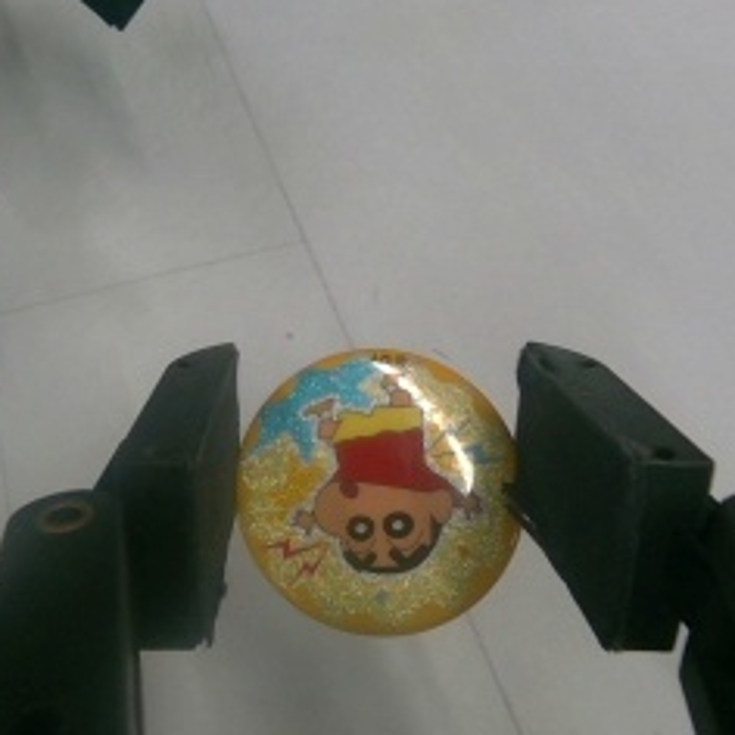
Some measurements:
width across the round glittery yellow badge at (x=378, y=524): 1.3 in
